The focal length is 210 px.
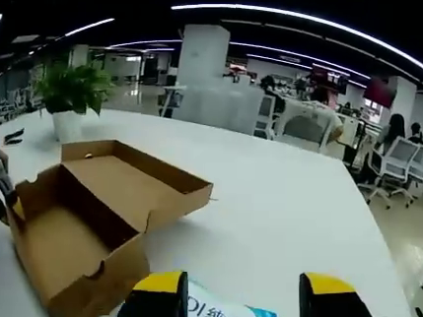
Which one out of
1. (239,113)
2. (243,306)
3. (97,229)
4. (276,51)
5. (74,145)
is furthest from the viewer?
(276,51)

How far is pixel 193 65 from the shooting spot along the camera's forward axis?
5.46 m

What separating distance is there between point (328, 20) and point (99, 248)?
14.090 feet

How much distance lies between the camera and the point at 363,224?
0.43m

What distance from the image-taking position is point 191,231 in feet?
1.21

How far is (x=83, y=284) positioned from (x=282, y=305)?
0.871 ft

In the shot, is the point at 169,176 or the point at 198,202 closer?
the point at 198,202

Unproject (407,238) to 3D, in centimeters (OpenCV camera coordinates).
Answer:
(227.5, 88.1, 148.3)

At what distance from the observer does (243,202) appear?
0.48 metres

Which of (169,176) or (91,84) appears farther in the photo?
(91,84)

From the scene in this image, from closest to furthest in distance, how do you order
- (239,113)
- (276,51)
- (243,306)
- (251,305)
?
(243,306), (251,305), (239,113), (276,51)

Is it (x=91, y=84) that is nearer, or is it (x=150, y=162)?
(x=150, y=162)

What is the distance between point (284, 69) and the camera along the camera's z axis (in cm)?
512.4

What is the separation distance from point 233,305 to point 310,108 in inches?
91.05

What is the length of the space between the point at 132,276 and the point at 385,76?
22.547 feet

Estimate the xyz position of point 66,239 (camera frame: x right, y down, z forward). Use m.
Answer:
(-0.269, 0.135, 0.288)

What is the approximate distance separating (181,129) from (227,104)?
0.31 metres

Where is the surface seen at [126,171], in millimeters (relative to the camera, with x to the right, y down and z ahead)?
(-177, 22, 407)

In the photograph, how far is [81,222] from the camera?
13.01 inches

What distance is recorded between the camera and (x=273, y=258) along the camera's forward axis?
0.32 m

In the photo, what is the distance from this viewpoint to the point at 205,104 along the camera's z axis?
1.17 m

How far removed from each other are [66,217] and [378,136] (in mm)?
3135

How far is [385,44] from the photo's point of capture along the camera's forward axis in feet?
8.00
